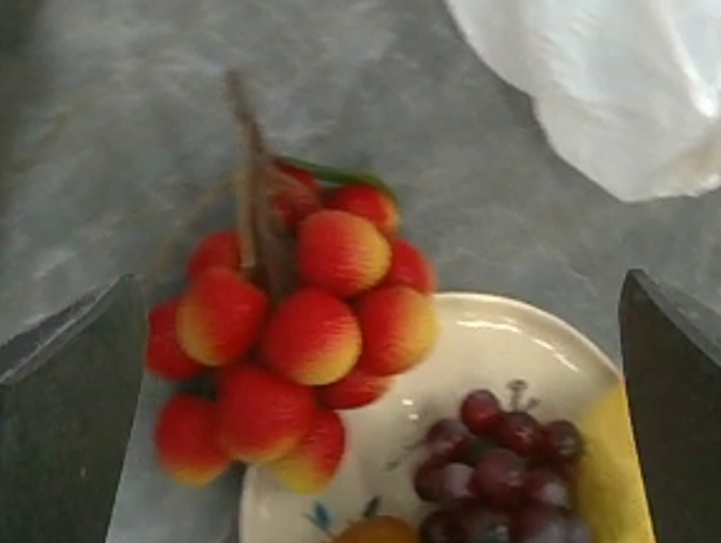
From the viewpoint of this photo, the point at (237, 360) is 418 mm away.
Taking depth into account, the point at (104, 383) and the point at (237, 360) are 287 mm apart.
The point at (654, 458) is at a depth of 132 mm.
From the look of it, the point at (66, 285) is 464 mm from the camera.
Depth comparison of the point at (596, 443) and the point at (646, 375): the farther is the point at (596, 443).
The point at (450, 147) lies at roughly 513 mm from the camera.
The point at (66, 285) and the point at (654, 458) are 375 mm apart.
